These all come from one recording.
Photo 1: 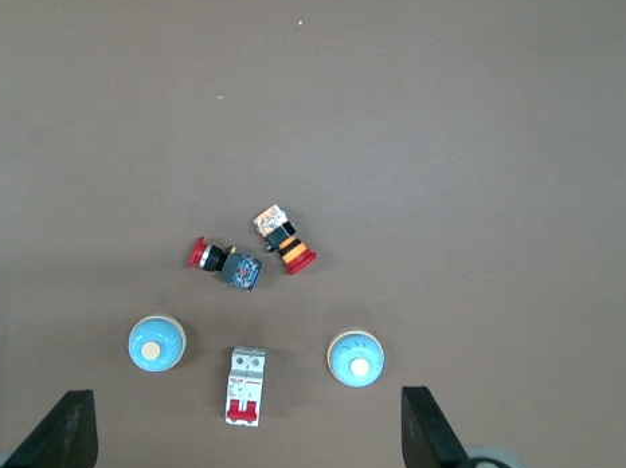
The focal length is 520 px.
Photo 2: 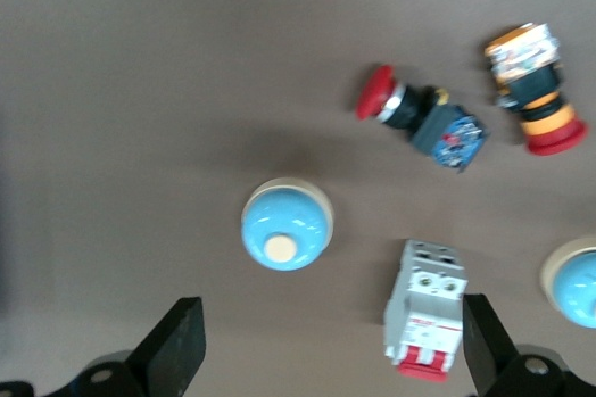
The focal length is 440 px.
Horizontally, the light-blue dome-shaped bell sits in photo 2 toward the right.
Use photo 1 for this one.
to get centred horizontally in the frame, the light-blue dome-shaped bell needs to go right.
